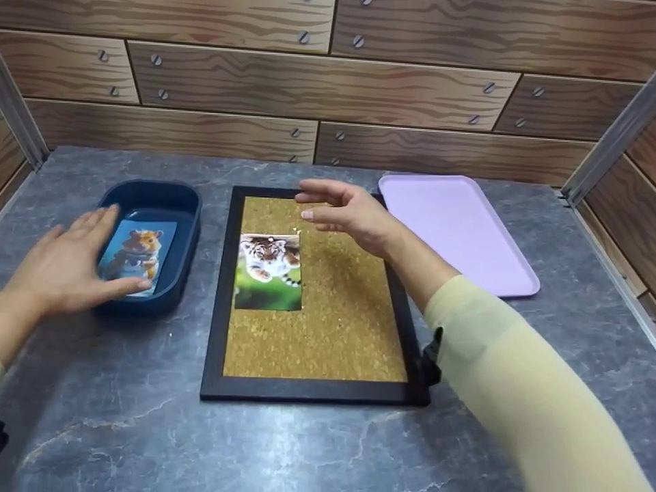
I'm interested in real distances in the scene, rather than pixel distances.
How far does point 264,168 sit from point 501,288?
0.504 metres

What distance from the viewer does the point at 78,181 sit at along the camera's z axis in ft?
2.253

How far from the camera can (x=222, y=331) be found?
1.703 ft

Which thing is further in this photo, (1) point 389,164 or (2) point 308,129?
(1) point 389,164

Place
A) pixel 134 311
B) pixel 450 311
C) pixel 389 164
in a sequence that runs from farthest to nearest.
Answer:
pixel 389 164
pixel 134 311
pixel 450 311

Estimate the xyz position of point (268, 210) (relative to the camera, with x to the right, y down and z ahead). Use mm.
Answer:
(-113, -67, 690)

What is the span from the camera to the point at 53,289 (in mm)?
383

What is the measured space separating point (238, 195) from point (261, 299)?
23.2cm

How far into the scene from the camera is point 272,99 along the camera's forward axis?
69.7cm

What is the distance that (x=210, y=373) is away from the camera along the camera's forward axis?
0.480 m

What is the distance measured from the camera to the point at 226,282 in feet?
1.876

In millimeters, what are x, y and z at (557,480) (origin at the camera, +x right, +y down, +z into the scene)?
(182, 188, 321)

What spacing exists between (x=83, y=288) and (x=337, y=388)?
0.340 metres

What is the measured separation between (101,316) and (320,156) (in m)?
0.524

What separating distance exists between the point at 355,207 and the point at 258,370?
0.254 metres

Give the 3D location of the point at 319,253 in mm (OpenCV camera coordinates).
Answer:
(-15, 13, 642)

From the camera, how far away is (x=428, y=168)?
85.3 cm

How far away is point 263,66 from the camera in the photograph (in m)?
0.653

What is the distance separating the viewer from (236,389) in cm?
47.8

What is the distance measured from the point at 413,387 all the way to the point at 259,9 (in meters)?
0.622

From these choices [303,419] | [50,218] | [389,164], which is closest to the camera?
[303,419]

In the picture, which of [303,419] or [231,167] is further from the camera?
[231,167]

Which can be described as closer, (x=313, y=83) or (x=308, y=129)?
(x=313, y=83)
